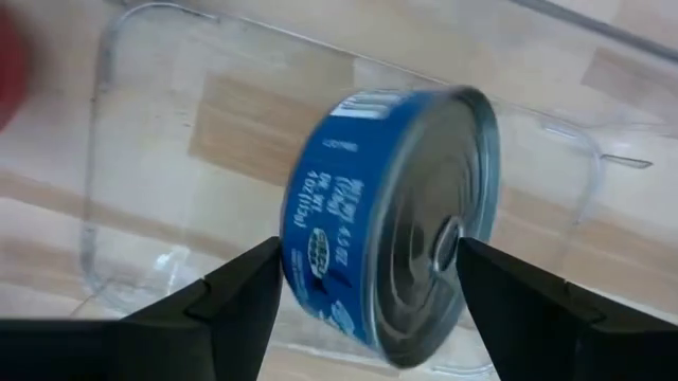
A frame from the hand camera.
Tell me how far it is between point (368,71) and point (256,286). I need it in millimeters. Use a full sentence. The vector from point (368,71) to point (256,286) has a length of 101 millimeters.
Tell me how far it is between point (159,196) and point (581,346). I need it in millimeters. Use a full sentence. The vector from point (159,196) to point (581,346) has a length of 156 millimeters.
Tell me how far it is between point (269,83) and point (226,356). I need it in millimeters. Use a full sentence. The vector from point (269,83) to point (226,356) has a length of 108 millimeters.
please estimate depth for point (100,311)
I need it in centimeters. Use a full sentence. From where the picture was taken, point (100,311) is about 16.8 centimeters away.
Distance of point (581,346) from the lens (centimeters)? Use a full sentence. The estimated depth of point (581,346) from the camera is 5.8 centimeters.
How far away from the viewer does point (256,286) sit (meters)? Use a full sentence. The estimated depth of point (256,286) from the camera is 0.081 meters.
